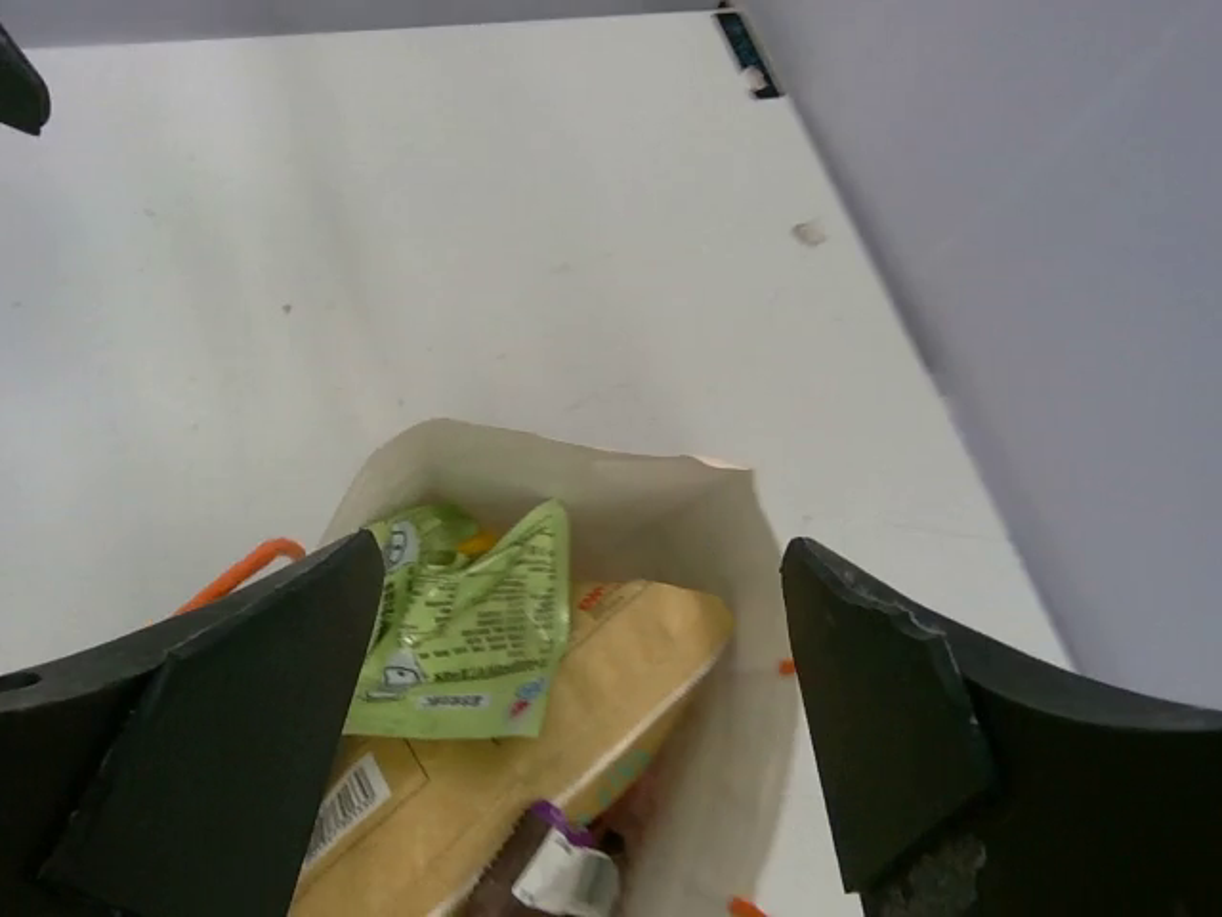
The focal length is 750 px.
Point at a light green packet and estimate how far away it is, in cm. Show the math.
Location: (468, 640)
Opposite edges: (456, 509), (456, 738)
Apparent span = 738 - 509 = 229 px
Actual span ≈ 7.9 cm
Depth = focal length * actual span / apparent span = 750 * 7.9 / 229 = 25.9 cm
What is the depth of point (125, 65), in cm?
56.4
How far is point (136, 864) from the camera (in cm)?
7.4
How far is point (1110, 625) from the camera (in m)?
0.565
